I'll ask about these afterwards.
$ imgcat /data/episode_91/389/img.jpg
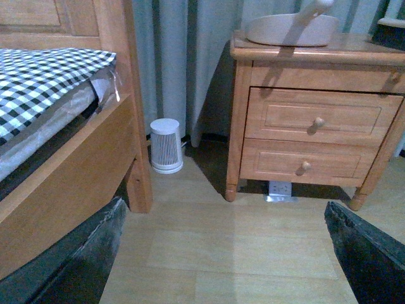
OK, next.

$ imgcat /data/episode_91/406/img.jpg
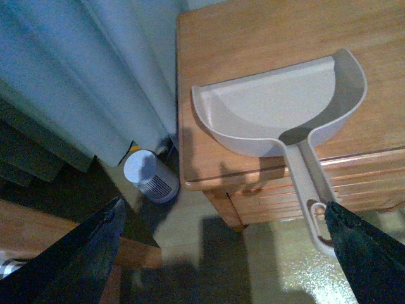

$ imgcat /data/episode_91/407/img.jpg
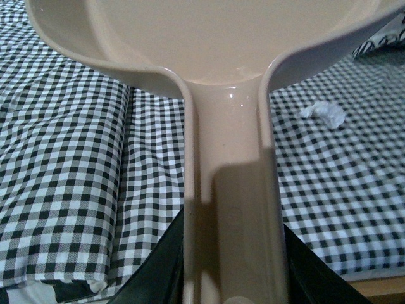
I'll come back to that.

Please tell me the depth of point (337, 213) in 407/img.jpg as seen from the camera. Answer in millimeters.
387 mm

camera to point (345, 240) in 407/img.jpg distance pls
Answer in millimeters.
363 mm

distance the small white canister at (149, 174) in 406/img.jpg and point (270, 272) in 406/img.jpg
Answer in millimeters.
445 mm

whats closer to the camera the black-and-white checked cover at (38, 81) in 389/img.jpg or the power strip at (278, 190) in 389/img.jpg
The black-and-white checked cover

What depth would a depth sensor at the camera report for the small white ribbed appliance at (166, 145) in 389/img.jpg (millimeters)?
916 mm

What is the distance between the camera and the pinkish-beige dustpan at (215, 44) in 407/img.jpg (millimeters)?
163 mm

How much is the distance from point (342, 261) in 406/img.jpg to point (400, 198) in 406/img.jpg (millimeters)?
598 mm

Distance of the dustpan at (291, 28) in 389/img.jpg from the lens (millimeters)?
579 mm

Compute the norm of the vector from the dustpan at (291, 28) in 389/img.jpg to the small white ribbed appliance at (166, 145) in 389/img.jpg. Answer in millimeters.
539 mm

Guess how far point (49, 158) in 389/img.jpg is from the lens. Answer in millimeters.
322 mm

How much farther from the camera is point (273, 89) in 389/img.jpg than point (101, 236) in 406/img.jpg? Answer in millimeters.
569 mm

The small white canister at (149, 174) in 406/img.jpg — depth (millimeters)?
755 mm

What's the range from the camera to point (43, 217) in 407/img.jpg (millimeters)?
295 mm

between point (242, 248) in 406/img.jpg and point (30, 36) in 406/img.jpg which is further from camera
Point (242, 248) in 406/img.jpg

